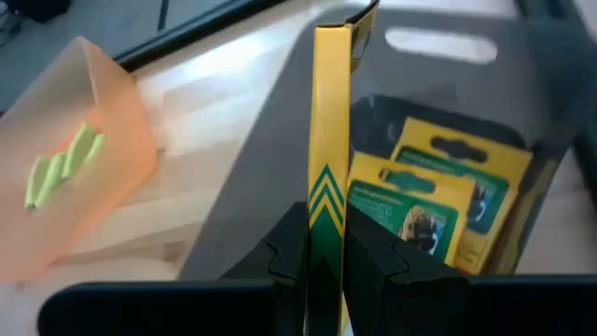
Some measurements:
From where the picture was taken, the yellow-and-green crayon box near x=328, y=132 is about 8.2 centimetres away.
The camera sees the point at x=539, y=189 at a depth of 15.4 centimetres.
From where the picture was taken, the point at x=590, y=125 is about 16.3 centimetres away.
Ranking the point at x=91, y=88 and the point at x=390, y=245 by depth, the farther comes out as the point at x=91, y=88.
